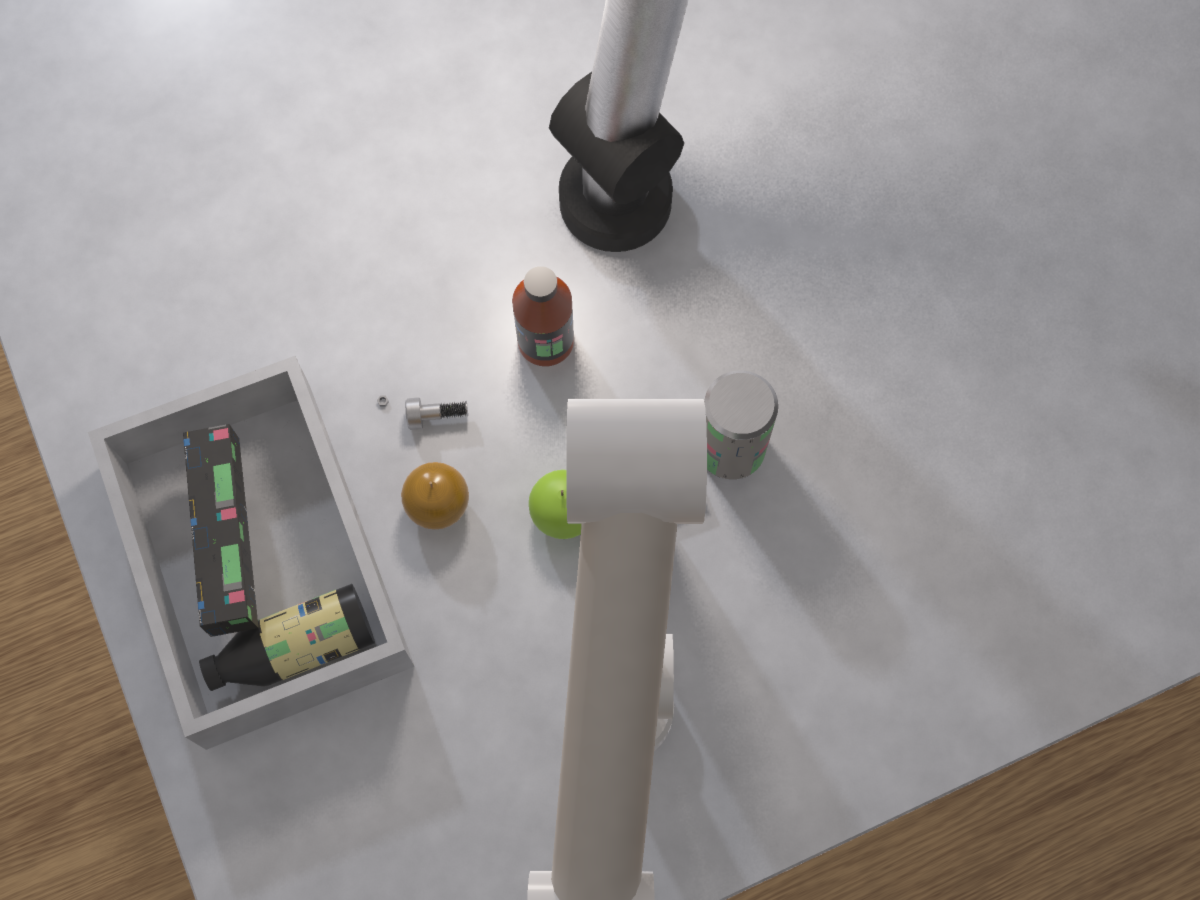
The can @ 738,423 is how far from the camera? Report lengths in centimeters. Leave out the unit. 137
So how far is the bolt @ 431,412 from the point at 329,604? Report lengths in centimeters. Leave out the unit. 22
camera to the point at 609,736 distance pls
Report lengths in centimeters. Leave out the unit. 86
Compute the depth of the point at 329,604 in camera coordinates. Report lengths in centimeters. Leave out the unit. 138
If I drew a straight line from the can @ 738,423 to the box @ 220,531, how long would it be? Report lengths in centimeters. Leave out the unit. 47
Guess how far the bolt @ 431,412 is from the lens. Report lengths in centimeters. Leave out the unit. 148
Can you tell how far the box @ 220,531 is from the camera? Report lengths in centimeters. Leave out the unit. 137
